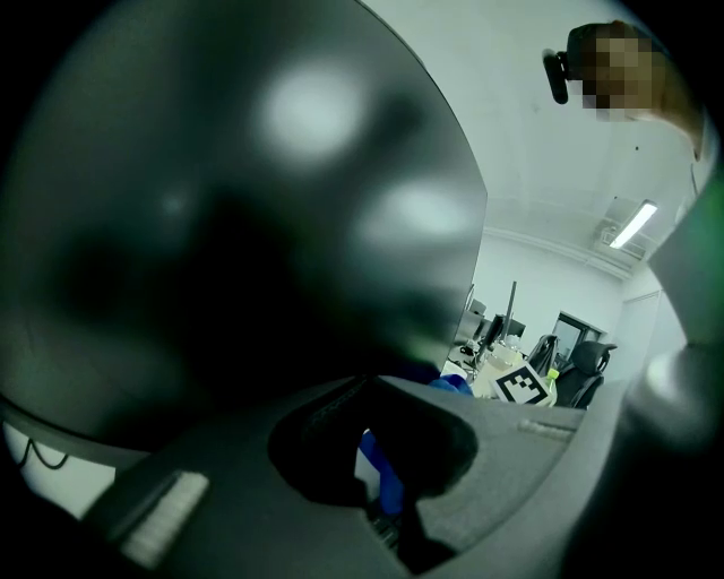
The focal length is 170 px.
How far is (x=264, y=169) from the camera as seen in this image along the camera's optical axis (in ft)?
0.197

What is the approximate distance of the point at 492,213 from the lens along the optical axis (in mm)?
3057

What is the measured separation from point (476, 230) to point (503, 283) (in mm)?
3656

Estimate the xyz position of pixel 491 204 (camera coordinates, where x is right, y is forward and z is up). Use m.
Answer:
(2.612, 2.824, 1.782)

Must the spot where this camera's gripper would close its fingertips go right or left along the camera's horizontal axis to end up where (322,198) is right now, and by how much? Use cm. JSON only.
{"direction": "left", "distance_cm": 2.9}

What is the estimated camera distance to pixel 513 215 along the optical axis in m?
2.737

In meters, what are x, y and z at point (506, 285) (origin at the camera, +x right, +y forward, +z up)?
(2.764, 2.781, 0.095)

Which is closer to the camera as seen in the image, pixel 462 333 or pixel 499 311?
pixel 462 333

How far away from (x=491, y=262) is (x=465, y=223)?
3.780 meters

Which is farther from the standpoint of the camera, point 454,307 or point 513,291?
point 513,291

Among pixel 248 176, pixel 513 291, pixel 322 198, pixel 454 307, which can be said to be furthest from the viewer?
pixel 513 291

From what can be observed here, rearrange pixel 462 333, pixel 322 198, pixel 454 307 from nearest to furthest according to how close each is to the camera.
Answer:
pixel 322 198 < pixel 454 307 < pixel 462 333

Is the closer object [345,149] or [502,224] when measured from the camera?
[345,149]

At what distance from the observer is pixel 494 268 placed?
2.949 meters

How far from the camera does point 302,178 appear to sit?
0.231ft

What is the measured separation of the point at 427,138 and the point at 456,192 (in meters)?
0.068

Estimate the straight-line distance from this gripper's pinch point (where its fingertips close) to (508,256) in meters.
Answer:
4.008

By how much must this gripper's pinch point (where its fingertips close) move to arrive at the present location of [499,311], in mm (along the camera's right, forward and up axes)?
(2599, 2685, -358)

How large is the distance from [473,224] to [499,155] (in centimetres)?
312.9

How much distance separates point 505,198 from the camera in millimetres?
2481

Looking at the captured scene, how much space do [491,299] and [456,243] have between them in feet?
11.978

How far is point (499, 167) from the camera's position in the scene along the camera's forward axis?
1966mm

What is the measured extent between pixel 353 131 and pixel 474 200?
0.628ft

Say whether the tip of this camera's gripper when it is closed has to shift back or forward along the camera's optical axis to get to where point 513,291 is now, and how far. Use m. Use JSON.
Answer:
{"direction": "forward", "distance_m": 0.466}

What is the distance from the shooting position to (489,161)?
6.450 ft

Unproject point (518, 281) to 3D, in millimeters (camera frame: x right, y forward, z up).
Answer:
(2970, 2638, 181)

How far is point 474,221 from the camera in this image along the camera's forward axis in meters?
0.199
